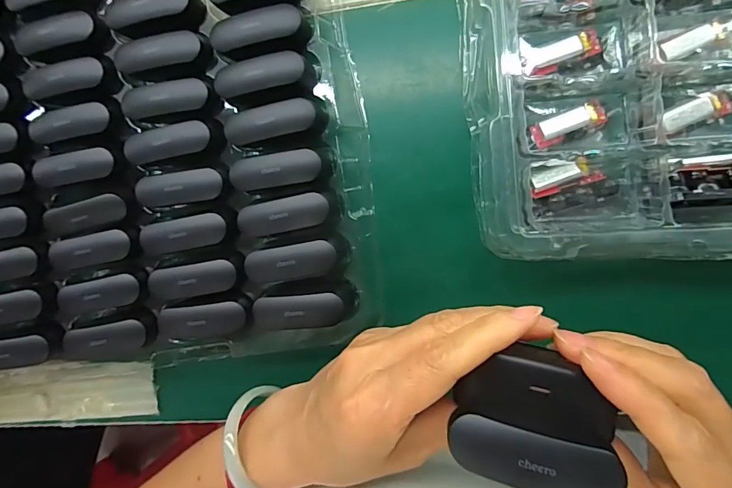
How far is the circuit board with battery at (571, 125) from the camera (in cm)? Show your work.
Edge pixels: (529, 140), (604, 109)
Physical span ≈ 5.0 cm
Span in the image = √((604 − 529)² + (140 − 109)²) = 81 px
Focal length ≈ 420 px
Depth = focal length × physical span / span in the image = 420 × 5.0 / 81 = 25.9 cm
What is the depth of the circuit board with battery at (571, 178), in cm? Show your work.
Edge pixels: (530, 192), (601, 172)
Physical span ≈ 4.7 cm
Span in the image = √((601 − 530)² + (192 − 172)²) = 74 px
Depth = focal length × physical span / span in the image = 420 × 4.7 / 74 = 26.7 cm
